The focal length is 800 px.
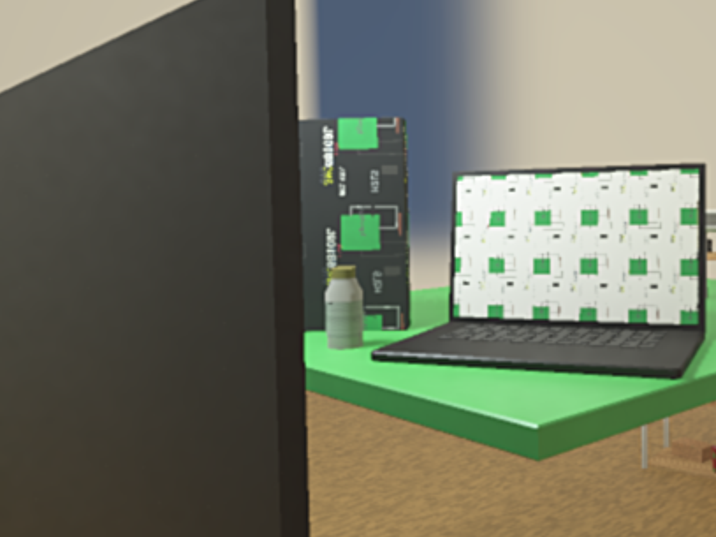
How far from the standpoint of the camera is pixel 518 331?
101.7 cm

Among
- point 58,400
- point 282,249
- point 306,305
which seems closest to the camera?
point 282,249

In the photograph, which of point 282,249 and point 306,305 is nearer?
point 282,249

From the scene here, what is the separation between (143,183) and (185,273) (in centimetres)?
10.0

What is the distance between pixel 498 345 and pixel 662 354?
18.9 centimetres

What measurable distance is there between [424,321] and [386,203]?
205 millimetres

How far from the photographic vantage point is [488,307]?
1107mm

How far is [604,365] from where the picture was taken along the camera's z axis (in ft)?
2.627

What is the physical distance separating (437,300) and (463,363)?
60.9cm

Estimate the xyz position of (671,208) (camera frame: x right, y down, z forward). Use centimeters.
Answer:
(39.9, -7.5, 98.7)

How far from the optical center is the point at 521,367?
0.844m

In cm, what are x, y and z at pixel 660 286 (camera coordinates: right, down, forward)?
(38.5, 2.4, 99.0)

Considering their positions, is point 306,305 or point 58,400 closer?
point 58,400

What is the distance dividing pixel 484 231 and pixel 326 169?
0.240m

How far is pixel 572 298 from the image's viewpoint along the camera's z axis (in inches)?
41.24

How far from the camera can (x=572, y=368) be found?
0.817 meters

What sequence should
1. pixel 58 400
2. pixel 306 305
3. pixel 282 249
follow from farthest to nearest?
pixel 306 305
pixel 58 400
pixel 282 249

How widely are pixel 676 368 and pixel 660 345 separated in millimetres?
120

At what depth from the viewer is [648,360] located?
31.90 inches

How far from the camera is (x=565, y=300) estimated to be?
3.452 feet

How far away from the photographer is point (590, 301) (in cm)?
103.5

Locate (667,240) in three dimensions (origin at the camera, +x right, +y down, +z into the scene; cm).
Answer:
(39.4, -3.5, 98.8)
